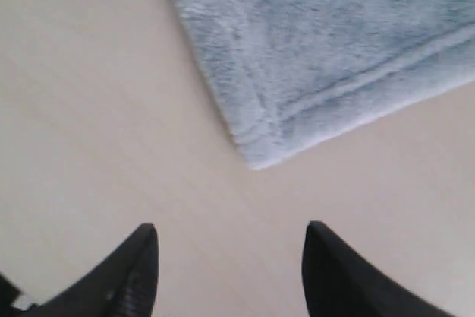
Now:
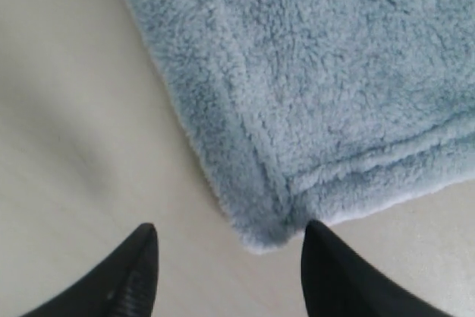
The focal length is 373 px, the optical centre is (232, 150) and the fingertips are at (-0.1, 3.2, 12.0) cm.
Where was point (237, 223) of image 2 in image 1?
[241, 145]
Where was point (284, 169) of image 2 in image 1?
[277, 99]
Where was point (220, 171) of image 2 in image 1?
[229, 100]
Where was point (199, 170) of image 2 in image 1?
[212, 102]
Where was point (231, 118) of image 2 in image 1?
[238, 61]
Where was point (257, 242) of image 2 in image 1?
[257, 160]
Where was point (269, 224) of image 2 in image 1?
[266, 144]
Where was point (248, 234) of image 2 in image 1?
[250, 153]
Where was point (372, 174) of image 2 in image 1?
[342, 99]
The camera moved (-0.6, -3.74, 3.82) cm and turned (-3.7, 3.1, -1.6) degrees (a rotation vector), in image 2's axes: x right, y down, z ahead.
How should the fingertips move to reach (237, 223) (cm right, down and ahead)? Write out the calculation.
Match in image 1: (241, 145)
Lens distortion: small
With the camera's turn undone = (241, 145) rotated by (3.7, -3.1, 1.6) degrees = (221, 121)
Shift in y = 121 - 223 = -102 px
Pixels from centre = 121 - 150 = -29 px
Depth = (focal length * move down - pixels from centre * move ahead) / shift = (373 * (-3.74) - (-29) * 3.82) / (-102) = (-1395.02 - (-110.78)) / (-102) = -1284.24 / (-102) = 12.6 cm
Right of the camera = (x - centre x) * depth / focal length = (237 - 232) * 12.6 / 373 = 0.2 cm
Down from the camera = (y - centre y) * depth / focal length = (223 - 150) * 12.6 / 373 = 2.5 cm
From the fingertips = (right, down, depth) - fingertips = (0.2, 2.5, 12.6) - (-0.1, 3.2, 12.0) = (0.3, -0.7, 0.6) cm
Between the fingers? maybe
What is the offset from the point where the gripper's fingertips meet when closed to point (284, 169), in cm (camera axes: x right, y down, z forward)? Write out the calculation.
Match in image 1: (277, 99)
Lens distortion: small
With the camera's turn undone = (277, 99) rotated by (3.7, -3.1, 1.6) degrees = (259, 76)
Shift in y = 76 - 169 = -93 px
Pixels from centre = 76 - 150 = -74 px
Depth = (focal length * move down - pixels from centre * move ahead) / shift = (373 * (-3.74) - (-74) * 3.82) / (-93) = (-1395.02 - (-282.68)) / (-93) = -1112.34 / (-93) = 12.0 cm
Right of the camera = (x - centre x) * depth / focal length = (284 - 232) * 12.0 / 373 = 1.7 cm
Down from the camera = (y - centre y) * depth / focal length = (169 - 150) * 12.0 / 373 = 0.6 cm
From the fingertips = (right, down, depth) - fingertips = (1.7, 0.6, 12.0) - (-0.1, 3.2, 12.0) = (1.8, -2.6, 0.0) cm
Between the fingers? no
